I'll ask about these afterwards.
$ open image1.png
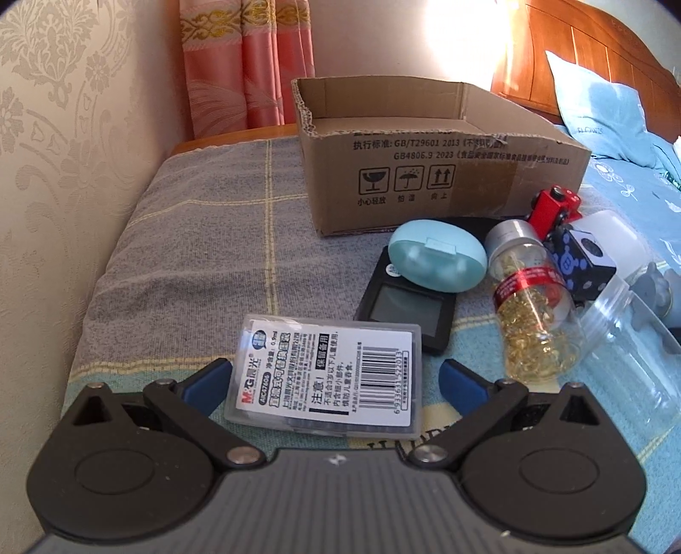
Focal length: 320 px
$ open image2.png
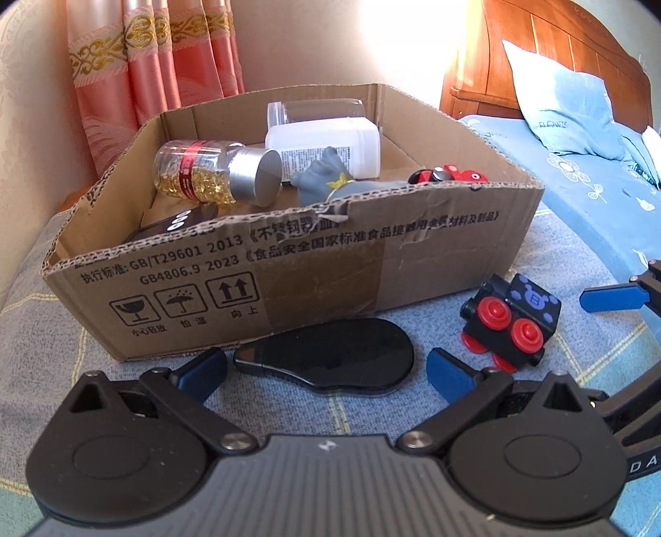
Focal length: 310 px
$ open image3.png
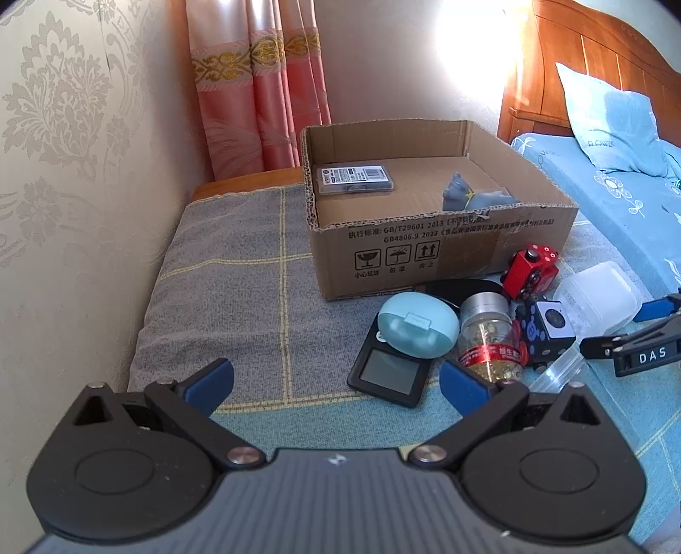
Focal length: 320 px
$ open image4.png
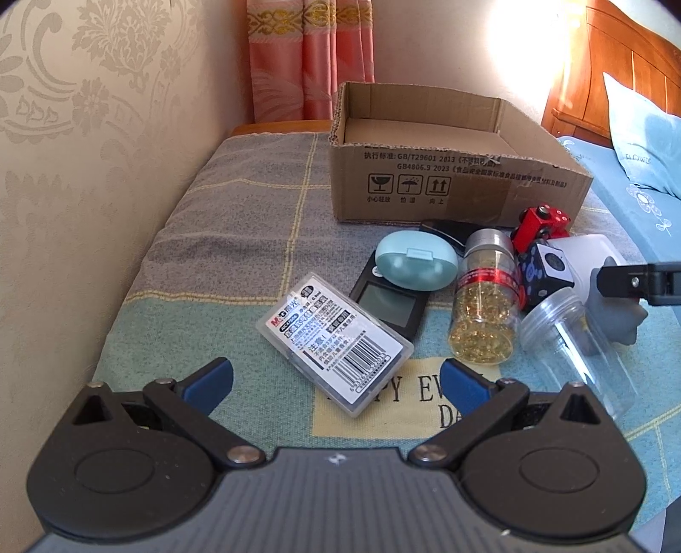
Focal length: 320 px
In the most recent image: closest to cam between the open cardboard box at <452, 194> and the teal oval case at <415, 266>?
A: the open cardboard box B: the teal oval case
B

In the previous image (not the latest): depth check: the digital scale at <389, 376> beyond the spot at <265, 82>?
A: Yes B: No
B

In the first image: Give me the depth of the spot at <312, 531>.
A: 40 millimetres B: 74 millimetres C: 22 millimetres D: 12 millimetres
A

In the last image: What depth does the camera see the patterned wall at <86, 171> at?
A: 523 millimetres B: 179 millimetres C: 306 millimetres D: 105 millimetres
B

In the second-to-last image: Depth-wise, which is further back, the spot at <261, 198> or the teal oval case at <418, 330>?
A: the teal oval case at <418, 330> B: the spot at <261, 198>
B

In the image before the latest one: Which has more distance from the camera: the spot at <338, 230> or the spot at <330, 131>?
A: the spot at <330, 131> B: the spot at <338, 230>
A

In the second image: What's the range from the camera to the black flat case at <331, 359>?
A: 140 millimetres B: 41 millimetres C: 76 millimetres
A

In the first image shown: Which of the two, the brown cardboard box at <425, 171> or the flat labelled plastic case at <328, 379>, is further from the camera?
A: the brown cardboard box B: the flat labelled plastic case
A

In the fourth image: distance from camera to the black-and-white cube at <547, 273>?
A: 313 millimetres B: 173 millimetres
B

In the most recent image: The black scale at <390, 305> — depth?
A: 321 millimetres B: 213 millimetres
B

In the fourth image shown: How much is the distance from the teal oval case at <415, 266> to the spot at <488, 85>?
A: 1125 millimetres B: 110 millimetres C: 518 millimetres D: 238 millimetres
A

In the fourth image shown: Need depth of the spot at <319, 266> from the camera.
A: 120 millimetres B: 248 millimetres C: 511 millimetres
B

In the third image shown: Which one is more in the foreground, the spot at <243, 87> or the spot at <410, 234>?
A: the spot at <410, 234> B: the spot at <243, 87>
A

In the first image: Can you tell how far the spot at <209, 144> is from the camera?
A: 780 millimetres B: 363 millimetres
B

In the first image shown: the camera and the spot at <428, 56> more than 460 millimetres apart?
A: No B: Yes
B

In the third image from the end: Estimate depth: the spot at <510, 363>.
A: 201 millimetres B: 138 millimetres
B

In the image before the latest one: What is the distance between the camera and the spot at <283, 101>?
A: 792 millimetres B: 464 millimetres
B

